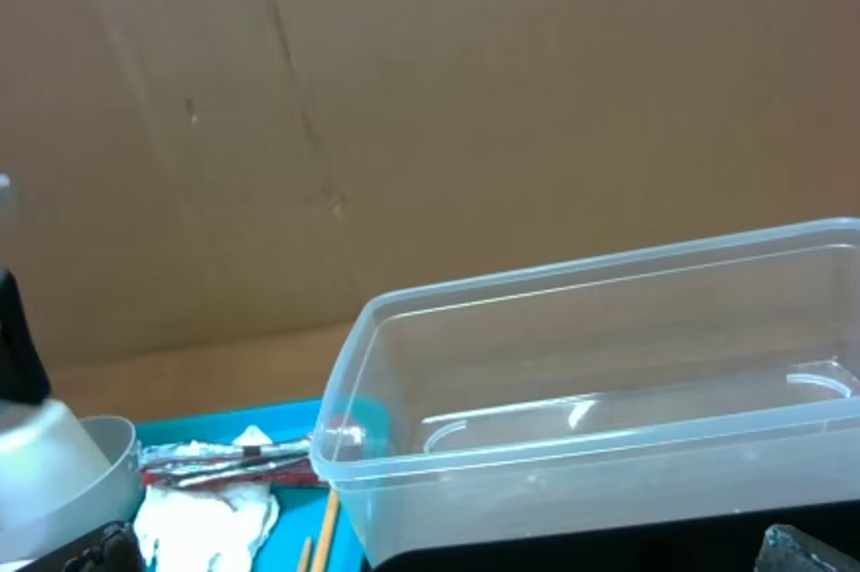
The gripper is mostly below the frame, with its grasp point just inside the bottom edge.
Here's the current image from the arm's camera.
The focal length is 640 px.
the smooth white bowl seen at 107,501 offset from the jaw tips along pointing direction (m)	0.24
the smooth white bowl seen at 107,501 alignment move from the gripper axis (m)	left by 0.21; down by 0.19
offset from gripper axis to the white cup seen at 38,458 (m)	left by 0.24; down by 0.16
